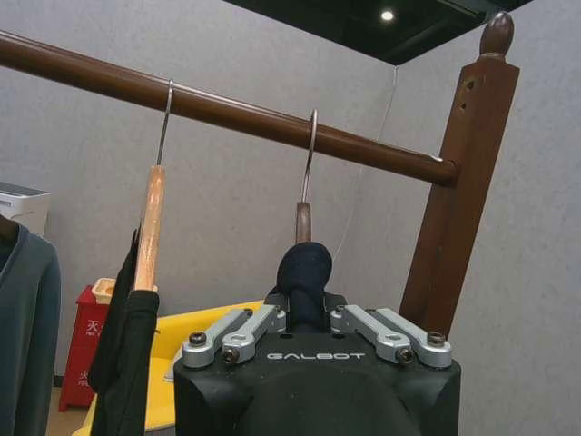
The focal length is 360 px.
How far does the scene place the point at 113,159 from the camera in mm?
1230

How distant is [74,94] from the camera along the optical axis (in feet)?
3.90

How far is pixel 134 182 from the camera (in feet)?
4.09
